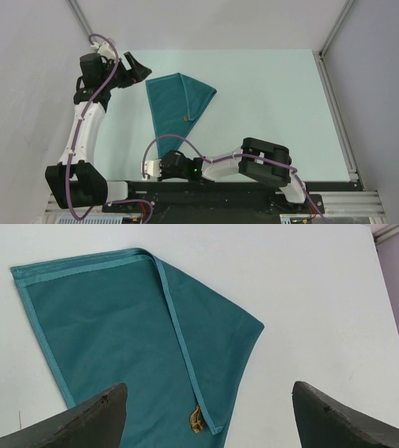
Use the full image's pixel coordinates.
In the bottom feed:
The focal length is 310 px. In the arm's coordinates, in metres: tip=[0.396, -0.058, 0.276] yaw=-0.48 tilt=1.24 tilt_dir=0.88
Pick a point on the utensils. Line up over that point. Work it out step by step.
Utensils: pixel (196, 421)
Going straight down, the gripper lands at: (95, 424)
Gap right in the picture ~ 0.138 m
Gap up in the picture ~ 0.009 m
Picture right, in the arm's axes = (cos(yaw), sin(yaw)) = (cos(-0.48), sin(-0.48)) = (0.887, -0.462)
Picture up, in the arm's axes = (-sin(yaw), cos(yaw)) = (0.462, 0.887)
Move = gap right * picture right + gap up * picture up = 0.138 * (0.887, -0.462) + 0.009 * (0.462, 0.887) = (0.127, -0.056) m
Goal = tip + move = (0.396, -0.058) + (0.127, -0.056) = (0.523, -0.114) m
Length of the move = sqrt(0.127**2 + (-0.056)**2) = 0.139 m
Lined up already (within 0.02 m)? 0.139 >= 0.02, so no
